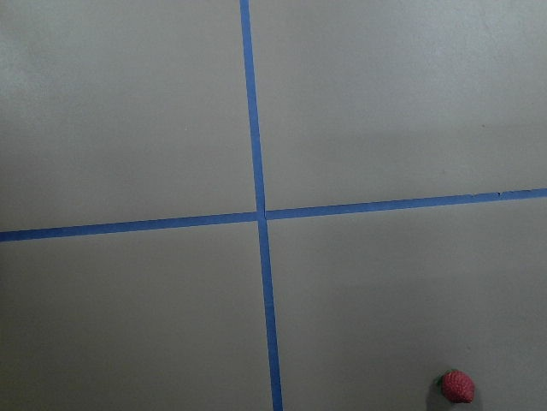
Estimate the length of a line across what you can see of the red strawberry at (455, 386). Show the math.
Physical size ~ 3.0 cm
Opposite edges: (441, 386), (473, 386)
Size in the image = 473 - 441 = 32 px
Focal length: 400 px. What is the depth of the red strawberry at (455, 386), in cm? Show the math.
Depth = focal length * physical size / size in the image = 400 * 3.0 / 32 = 37.5 cm
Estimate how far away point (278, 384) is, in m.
0.407
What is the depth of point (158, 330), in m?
0.408
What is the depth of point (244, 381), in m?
0.406
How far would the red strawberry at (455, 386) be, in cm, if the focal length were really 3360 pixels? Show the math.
Depth = focal length * physical size / size in the image = 3360 * 3.0 / 32 = 315.0 cm
